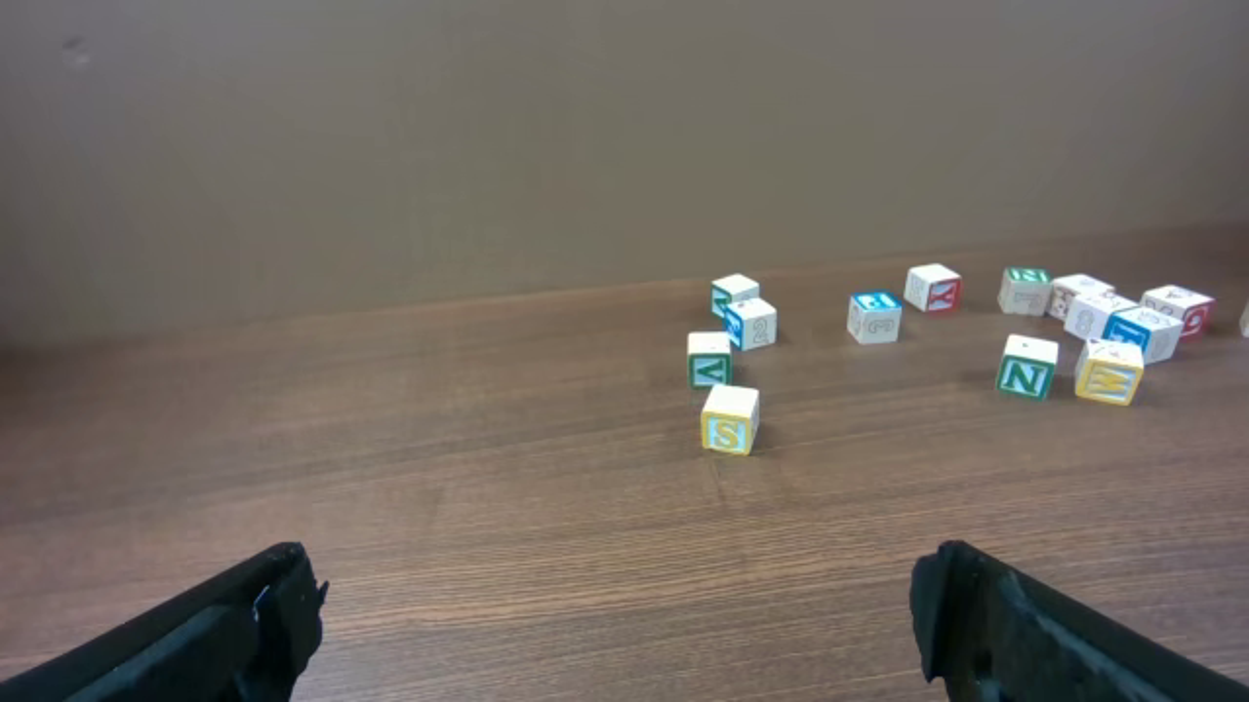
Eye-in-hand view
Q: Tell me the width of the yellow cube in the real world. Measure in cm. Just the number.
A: 3.5
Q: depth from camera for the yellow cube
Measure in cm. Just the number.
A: 37.8
